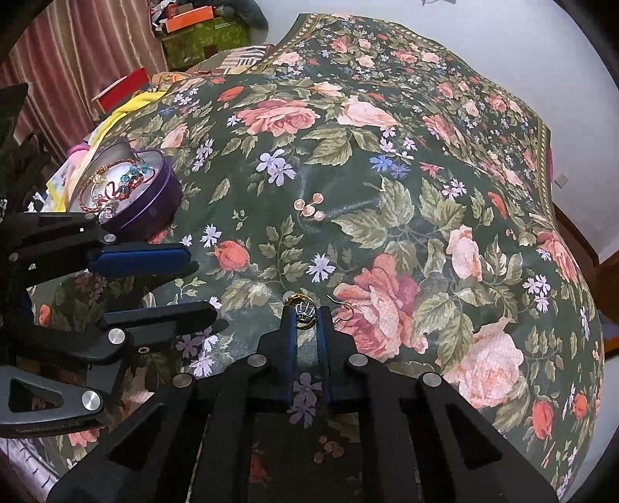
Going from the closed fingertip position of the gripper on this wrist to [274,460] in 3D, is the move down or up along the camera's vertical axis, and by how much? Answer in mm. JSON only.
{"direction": "down", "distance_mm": 66}

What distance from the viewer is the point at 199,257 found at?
0.465ft

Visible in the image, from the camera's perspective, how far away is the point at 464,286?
0.109 metres

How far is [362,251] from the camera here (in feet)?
0.415

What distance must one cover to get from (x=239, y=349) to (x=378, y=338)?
0.072 meters

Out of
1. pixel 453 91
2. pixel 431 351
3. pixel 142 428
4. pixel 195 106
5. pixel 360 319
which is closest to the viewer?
pixel 142 428

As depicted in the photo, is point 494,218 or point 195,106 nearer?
point 494,218

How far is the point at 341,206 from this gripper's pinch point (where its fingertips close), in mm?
68

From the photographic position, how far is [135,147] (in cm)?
18.4

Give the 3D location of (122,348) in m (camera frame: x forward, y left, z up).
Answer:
(0.064, 0.065, -0.034)

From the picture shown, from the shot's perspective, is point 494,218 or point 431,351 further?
point 494,218

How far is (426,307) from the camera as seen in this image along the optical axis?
111mm

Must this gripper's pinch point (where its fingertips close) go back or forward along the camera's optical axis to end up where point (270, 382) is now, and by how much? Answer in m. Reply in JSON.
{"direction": "back", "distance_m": 0.059}

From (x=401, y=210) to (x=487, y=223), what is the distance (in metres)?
0.068

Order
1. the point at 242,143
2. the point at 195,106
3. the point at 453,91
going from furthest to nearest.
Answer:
the point at 453,91 > the point at 195,106 > the point at 242,143

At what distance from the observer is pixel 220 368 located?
0.109 m

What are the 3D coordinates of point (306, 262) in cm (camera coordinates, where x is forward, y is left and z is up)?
(13.3, -0.3, -0.4)

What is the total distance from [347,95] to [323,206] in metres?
0.137

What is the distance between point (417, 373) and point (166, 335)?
113 millimetres

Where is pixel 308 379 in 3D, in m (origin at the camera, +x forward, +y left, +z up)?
(0.111, -0.004, -0.064)

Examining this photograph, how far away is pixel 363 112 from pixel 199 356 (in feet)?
0.707

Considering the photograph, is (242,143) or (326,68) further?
(326,68)

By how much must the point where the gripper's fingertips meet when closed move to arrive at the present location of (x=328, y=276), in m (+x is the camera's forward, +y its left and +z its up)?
(0.001, -0.014, 0.025)

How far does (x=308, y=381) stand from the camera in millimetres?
111

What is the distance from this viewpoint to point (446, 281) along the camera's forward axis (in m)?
0.112

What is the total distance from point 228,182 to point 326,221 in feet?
0.238

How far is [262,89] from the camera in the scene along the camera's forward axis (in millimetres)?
184
